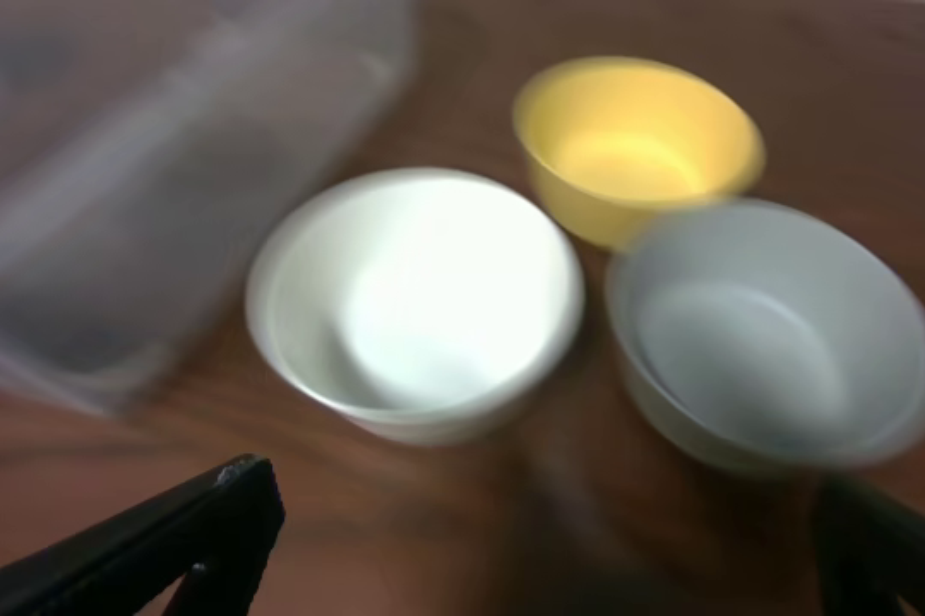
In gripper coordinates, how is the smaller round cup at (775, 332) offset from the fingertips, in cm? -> 11.1 right, 4.8 down and 16.0 forward
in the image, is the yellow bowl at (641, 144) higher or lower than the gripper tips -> Higher
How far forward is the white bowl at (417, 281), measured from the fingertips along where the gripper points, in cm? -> 17.2
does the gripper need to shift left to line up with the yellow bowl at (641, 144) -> No
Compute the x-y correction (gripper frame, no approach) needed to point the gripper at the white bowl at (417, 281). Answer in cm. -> 5.7 left and 2.8 down
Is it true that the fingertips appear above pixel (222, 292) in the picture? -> No
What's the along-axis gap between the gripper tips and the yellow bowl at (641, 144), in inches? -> 10.7
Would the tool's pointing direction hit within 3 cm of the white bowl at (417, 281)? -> No
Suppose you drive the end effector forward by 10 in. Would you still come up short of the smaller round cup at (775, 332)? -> No
